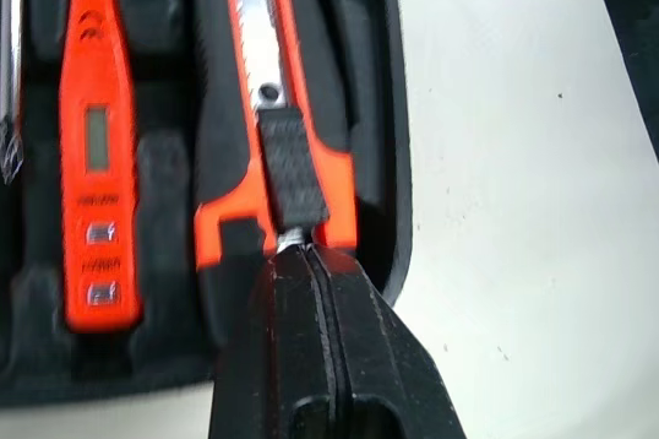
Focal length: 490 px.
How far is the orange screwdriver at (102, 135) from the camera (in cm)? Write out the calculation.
Real span ~ 1.6 cm
Edge pixels: (60, 137), (134, 135)
Span in the image = sqrt((134 - 60)**2 + (137 - 135)**2) = 74 px
Depth = focal length * real span / span in the image = 490 * 1.6 / 74 = 10.6 cm
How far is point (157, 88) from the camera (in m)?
0.120
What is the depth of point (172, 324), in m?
0.103
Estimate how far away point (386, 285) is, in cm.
11.0
